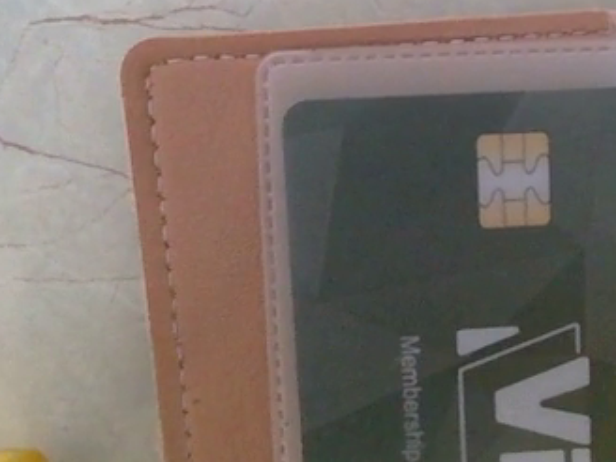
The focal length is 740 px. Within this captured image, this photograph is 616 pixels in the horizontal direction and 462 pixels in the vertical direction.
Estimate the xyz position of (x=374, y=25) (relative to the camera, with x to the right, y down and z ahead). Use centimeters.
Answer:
(0.9, -2.6, 9.3)

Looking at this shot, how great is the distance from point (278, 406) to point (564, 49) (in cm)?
5.6

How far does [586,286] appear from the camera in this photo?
0.086 m

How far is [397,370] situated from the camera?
0.291 ft

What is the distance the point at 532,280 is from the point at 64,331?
0.193 ft

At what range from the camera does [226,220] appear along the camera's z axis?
0.312 ft

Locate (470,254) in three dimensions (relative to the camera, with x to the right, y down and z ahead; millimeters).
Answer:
(19, 3, 86)

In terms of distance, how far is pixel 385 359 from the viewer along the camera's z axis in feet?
0.291

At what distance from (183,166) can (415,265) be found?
1.26 inches

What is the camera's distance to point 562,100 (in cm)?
8.5

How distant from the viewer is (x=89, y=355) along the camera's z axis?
0.322 ft

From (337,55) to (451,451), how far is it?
5.0 cm

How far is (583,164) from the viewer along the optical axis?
0.085 m

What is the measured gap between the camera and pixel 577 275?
8.6 centimetres

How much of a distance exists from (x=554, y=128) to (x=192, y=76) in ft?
0.148

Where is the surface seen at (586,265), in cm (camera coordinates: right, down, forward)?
(3.4, 0.4, 8.6)

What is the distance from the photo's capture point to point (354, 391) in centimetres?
9.0
